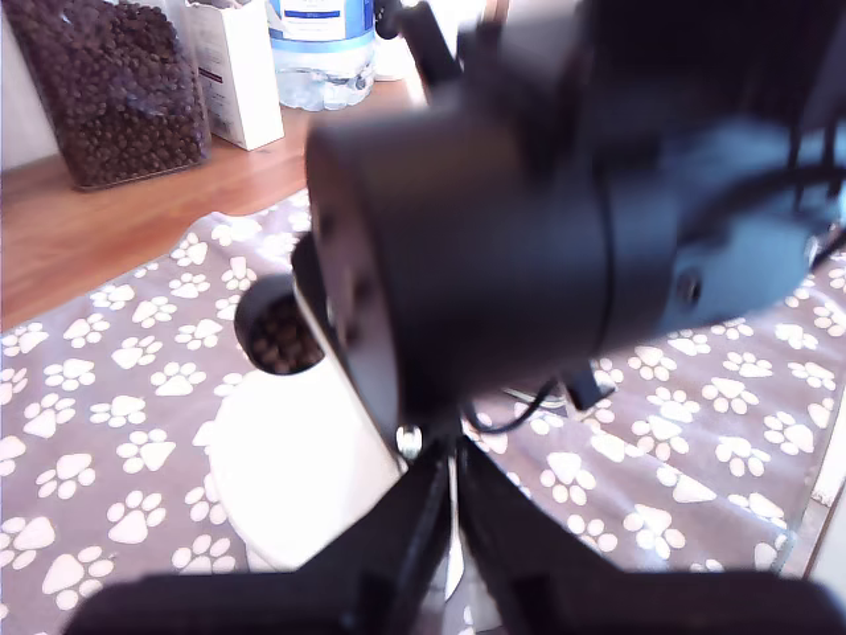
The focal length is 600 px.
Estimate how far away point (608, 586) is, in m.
0.056
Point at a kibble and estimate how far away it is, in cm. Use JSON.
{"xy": [110, 65], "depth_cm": 54.4}
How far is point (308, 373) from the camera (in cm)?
31.5
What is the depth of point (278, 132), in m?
0.701
